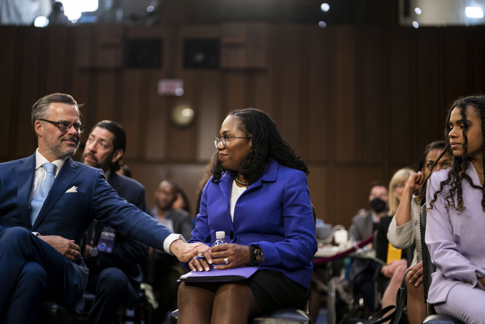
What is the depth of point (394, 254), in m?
3.09
